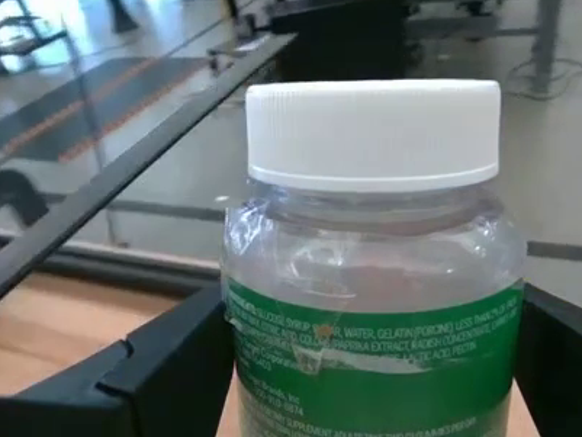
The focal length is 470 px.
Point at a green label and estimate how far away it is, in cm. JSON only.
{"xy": [373, 389], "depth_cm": 7.6}
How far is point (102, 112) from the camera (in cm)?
271.9
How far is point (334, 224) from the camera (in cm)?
7.8
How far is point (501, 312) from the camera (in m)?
0.08
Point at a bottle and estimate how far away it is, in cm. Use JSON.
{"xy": [378, 248], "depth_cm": 7.6}
